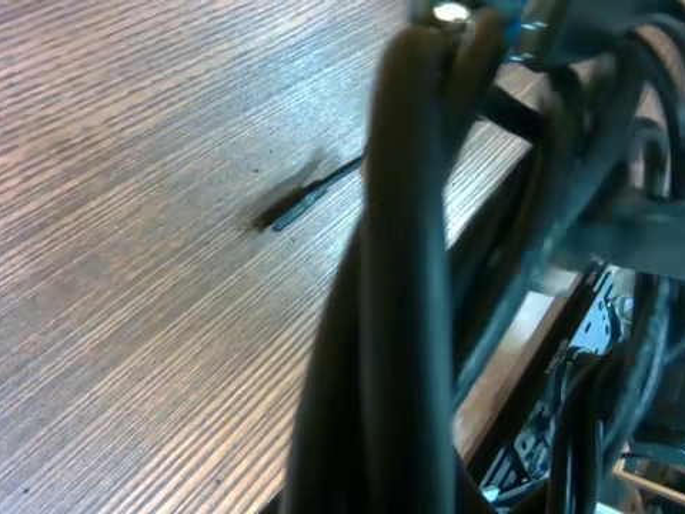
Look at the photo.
At what distance from the camera does the spot at pixel (16, 97) appear?
A) 18.7 cm
B) 49.7 cm
C) 30.5 cm
D) 11.5 cm
Answer: A
Now determine: the spot at pixel (316, 134) or the spot at pixel (56, 434), which is farther from the camera?
A) the spot at pixel (56, 434)
B) the spot at pixel (316, 134)
Answer: B
Say the depth of the spot at pixel (407, 160).
A) 4.6 cm
B) 6.5 cm
Answer: B
Judging from the image, how far is the spot at pixel (103, 70) from the spot at pixel (328, 483)?
A) 20.3 cm
B) 10.2 cm
Answer: A
